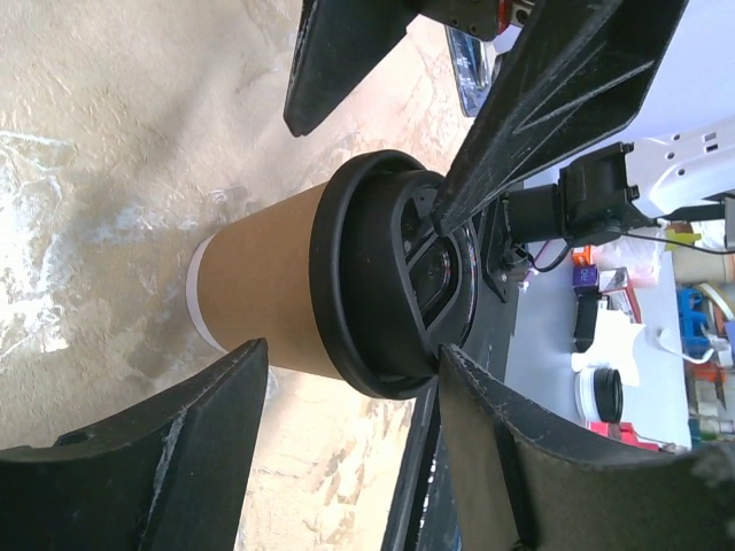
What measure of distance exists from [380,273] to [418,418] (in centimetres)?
24.3

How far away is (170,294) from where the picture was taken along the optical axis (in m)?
0.186

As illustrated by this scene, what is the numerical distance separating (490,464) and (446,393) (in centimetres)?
4.5

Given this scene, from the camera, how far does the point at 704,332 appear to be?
2.338m

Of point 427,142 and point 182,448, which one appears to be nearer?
point 182,448

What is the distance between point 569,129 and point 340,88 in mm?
89

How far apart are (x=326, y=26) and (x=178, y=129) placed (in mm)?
82

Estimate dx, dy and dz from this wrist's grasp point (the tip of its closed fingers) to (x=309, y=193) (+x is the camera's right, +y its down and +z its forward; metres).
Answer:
(-0.015, -0.054, 0.009)

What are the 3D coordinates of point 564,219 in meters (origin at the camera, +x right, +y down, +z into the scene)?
(0.199, -0.062, 0.469)

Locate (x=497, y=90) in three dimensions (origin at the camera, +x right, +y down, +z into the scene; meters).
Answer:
(0.033, -0.051, 0.120)

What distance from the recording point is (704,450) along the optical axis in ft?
0.115

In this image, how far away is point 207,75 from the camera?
0.692 feet

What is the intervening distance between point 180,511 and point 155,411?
19 millimetres

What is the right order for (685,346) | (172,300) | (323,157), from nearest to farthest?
(172,300)
(323,157)
(685,346)

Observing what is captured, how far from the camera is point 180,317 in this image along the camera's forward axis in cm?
18.9

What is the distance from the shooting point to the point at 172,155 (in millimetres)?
192

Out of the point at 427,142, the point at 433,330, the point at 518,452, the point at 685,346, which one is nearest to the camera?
the point at 518,452

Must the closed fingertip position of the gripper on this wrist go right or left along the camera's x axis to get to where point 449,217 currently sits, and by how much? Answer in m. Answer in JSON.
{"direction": "right", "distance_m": 0.031}

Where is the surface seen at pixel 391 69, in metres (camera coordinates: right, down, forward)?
(0.013, -0.168, 0.358)

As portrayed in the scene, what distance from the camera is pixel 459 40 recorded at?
1.598 ft

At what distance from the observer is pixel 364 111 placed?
0.321 metres

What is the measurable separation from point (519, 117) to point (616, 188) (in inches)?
13.88

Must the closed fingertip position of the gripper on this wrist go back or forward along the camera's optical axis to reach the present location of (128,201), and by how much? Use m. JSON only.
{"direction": "forward", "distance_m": 0.026}

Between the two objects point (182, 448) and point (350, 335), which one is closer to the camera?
point (182, 448)

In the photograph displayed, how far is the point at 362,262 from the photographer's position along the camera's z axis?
5.28 inches

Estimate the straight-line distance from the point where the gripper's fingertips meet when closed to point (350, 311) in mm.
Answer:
18

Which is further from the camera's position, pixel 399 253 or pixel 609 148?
pixel 609 148
